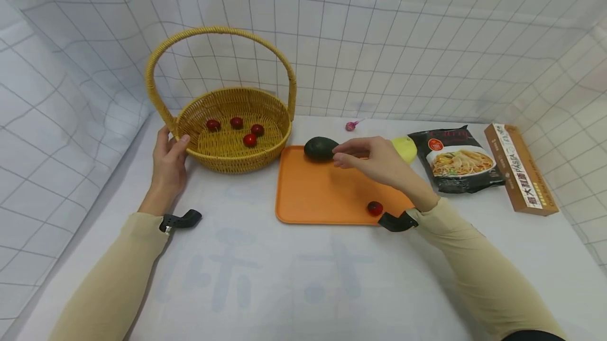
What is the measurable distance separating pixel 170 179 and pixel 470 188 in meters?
0.62

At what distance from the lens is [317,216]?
1.517ft

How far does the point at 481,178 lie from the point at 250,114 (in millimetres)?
585

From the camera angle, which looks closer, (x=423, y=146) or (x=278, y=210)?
(x=278, y=210)

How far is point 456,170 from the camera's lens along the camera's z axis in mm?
506

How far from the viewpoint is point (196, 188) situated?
0.48 m

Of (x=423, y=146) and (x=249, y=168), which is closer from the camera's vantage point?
(x=249, y=168)

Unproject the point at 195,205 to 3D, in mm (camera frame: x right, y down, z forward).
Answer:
(-240, 77, 462)

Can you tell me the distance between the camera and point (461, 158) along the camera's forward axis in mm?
517

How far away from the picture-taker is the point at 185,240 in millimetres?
421

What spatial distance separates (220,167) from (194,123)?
17.4 centimetres

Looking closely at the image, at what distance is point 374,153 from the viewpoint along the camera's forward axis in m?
0.38

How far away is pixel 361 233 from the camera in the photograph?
0.45 m

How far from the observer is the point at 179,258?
400mm

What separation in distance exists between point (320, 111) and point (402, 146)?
0.25 meters

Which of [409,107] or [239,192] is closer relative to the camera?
[239,192]

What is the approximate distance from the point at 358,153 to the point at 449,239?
21.6 cm

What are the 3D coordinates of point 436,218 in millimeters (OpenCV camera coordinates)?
(180, 77, 330)

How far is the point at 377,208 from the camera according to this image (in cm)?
46.5

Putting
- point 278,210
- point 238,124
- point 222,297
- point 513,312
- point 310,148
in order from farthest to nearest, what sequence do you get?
point 238,124 > point 310,148 > point 278,210 > point 222,297 > point 513,312

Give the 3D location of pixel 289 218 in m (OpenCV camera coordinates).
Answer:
(-0.047, 0.107, 0.457)

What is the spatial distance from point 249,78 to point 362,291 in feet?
1.82

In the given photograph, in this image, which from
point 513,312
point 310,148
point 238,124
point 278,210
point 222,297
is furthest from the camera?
point 238,124
